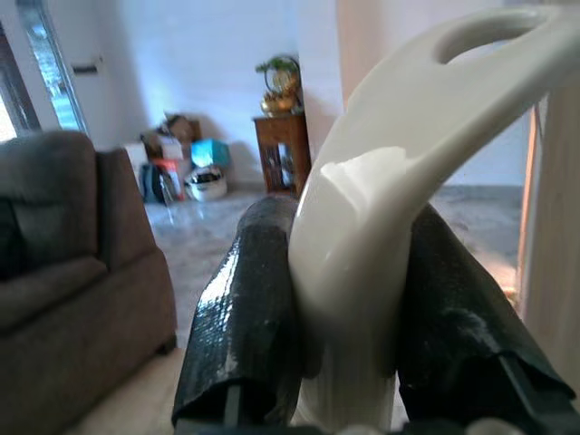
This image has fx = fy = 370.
[INFO] which nearer the point at (x=384, y=420) vs the point at (x=379, y=286): the point at (x=379, y=286)
[INFO] which nearer the point at (x=9, y=334) vs the point at (x=202, y=299): the point at (x=202, y=299)
[INFO] spatial distance the point at (x=202, y=299) to the point at (x=9, y=334): 111.7 cm
